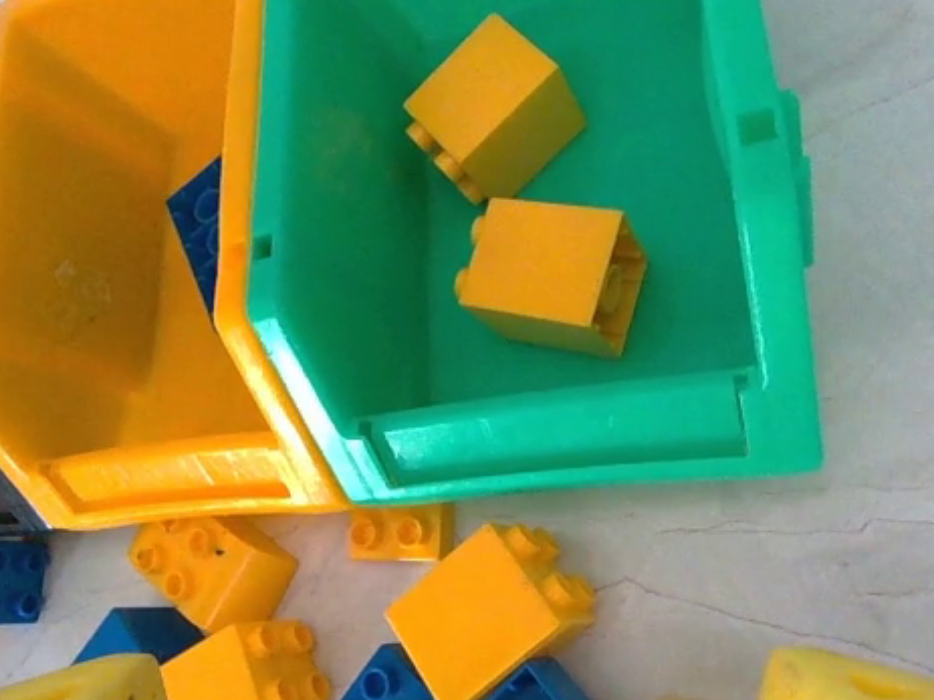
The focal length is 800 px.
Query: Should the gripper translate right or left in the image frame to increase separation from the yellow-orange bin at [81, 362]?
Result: Right.
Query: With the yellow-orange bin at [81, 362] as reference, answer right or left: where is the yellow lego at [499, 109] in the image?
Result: Right.
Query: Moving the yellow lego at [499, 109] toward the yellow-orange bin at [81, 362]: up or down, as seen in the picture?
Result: Down.
